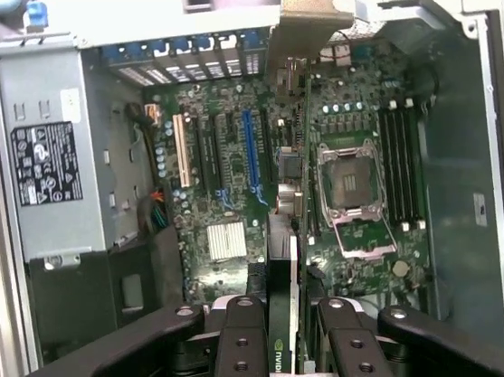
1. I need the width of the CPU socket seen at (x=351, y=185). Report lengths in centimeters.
8.0 centimeters.
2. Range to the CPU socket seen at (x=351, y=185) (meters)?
0.436 meters.
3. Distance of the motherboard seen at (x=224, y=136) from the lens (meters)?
0.433 meters.
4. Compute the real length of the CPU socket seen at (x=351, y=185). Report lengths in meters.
0.133 meters.
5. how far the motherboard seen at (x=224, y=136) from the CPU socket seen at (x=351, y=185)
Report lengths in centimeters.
16.6 centimeters.
